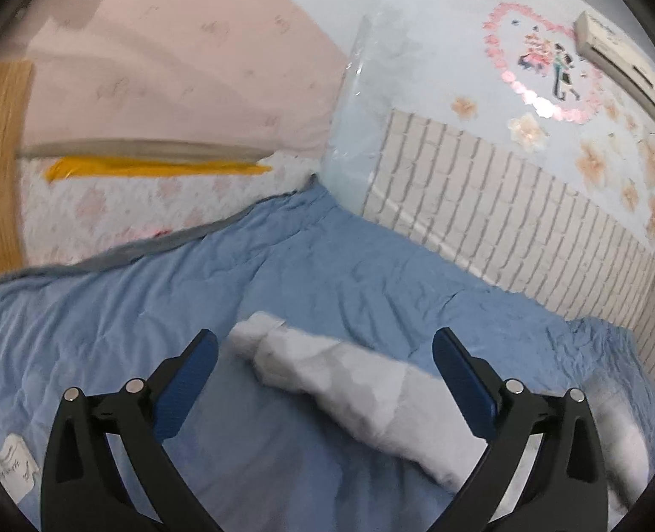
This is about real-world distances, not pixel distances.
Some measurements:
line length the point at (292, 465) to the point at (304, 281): 405 mm
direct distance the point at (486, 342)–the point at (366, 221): 728 mm
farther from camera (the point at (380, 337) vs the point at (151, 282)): The point at (380, 337)
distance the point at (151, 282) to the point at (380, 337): 434 mm
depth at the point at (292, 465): 205 mm
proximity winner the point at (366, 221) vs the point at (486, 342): The point at (486, 342)
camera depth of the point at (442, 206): 1050 mm
